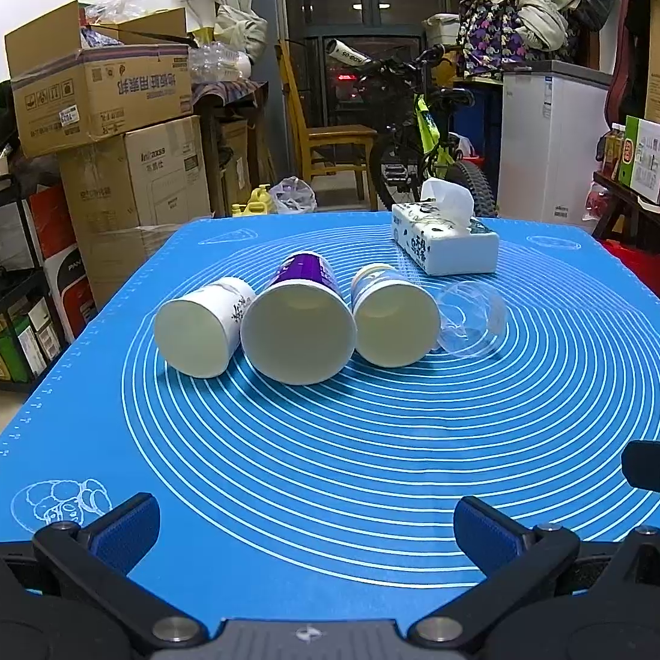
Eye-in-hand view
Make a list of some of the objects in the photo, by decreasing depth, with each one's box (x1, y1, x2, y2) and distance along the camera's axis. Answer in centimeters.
1. wooden chair: [276, 40, 378, 211]; 192.4 cm
2. clear plastic bag: [268, 177, 317, 214]; 182.7 cm
3. cardboard box: [221, 120, 252, 211]; 161.2 cm
4. green bicycle: [326, 40, 497, 217]; 142.0 cm
5. white refrigerator: [498, 61, 611, 230]; 113.5 cm
6. cardboard box: [59, 117, 211, 307]; 95.0 cm
7. cardboard box: [94, 7, 188, 44]; 93.4 cm
8. cardboard box: [5, 1, 192, 157]; 72.0 cm
9. tissue box: [392, 202, 499, 276]; 44.5 cm
10. white paper cup: [154, 277, 255, 378]; 32.6 cm
11. white paper cup: [351, 263, 440, 368]; 32.2 cm
12. white paper cup: [241, 252, 356, 385]; 30.8 cm

